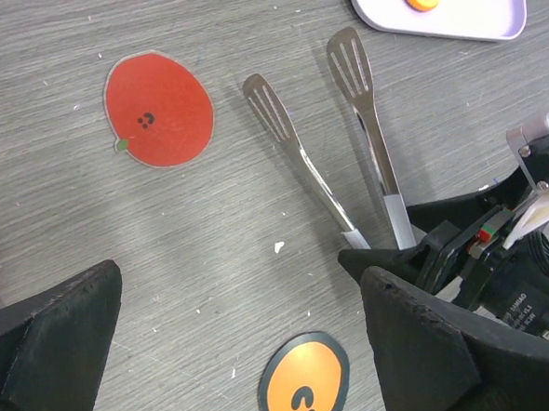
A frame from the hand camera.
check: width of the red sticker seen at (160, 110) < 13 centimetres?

Yes.

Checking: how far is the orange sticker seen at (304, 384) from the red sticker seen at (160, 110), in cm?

About 24.9 centimetres.

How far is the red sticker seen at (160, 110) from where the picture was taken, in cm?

About 30.2 centimetres.

